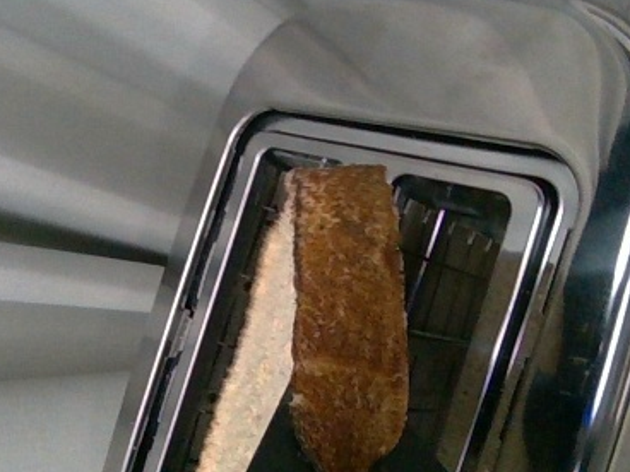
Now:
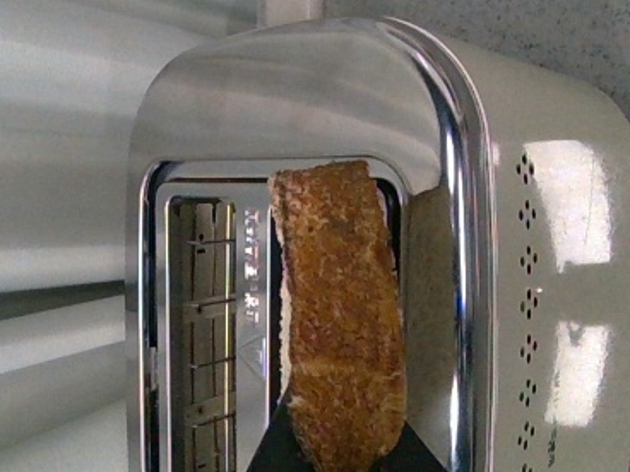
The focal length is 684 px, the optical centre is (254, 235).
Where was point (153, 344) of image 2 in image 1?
[188, 307]
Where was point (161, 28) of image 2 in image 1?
[266, 8]
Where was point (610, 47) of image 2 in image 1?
out of view
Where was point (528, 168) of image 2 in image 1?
out of view
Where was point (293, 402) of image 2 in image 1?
on the gripper
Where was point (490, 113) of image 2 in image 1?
out of view
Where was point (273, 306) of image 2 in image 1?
hidden
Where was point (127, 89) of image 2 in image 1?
[215, 54]
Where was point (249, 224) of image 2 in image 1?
hidden
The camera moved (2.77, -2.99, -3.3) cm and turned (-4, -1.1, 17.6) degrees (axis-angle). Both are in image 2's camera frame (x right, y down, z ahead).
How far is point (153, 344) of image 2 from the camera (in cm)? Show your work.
In image 1: (188, 307)
Lens distortion: small
With the camera's turn undone = (188, 307) rotated by (4, 1.1, -17.6) degrees = (219, 274)
Parallax in y = 274 - 344 = -70 px
Pixels from centre = 274 - 235 = 39 px
Depth = (focal length * move down - pixels from centre * move ahead) / parallax = (684 * (-2.99) - 39 * (-3.3)) / (-70) = (-2045.16 - (-128.7)) / (-70) = -1916.46 / (-70) = 27.4 cm
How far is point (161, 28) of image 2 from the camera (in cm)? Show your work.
In image 1: (266, 8)
Lens distortion: small
With the camera's turn undone = (266, 8) rotated by (4, 1.1, -17.6) degrees = (201, -40)
Parallax in y = -40 - 28 = -68 px
Pixels from centre = -40 - 235 = -275 px
Depth = (focal length * move down - pixels from centre * move ahead) / parallax = (684 * (-2.99) - (-275) * (-3.3)) / (-68) = (-2045.16 - 907.5) / (-68) = -2952.66 / (-68) = 43.4 cm
